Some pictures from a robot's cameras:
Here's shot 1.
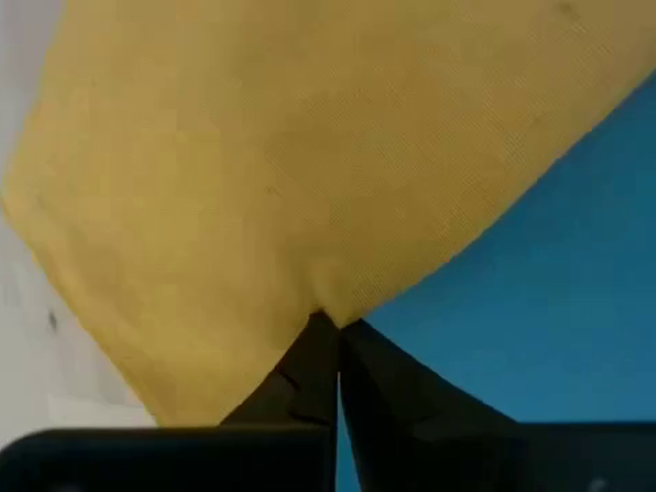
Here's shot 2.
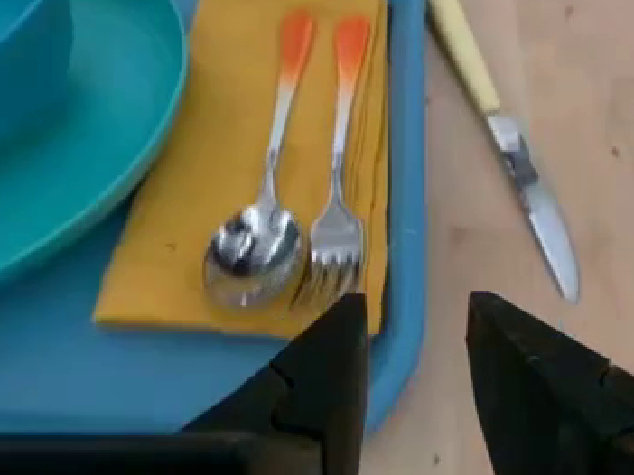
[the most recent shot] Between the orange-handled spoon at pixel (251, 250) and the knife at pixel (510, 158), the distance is 13.9 centimetres.
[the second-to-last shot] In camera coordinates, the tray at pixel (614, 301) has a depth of 11.4 centimetres.
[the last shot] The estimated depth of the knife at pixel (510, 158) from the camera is 28.7 centimetres.
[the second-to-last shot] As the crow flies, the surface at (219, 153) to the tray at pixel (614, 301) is 10.7 centimetres.
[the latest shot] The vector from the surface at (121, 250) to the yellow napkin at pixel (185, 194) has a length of 3.9 centimetres.
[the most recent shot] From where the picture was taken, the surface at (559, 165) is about 28.7 centimetres away.
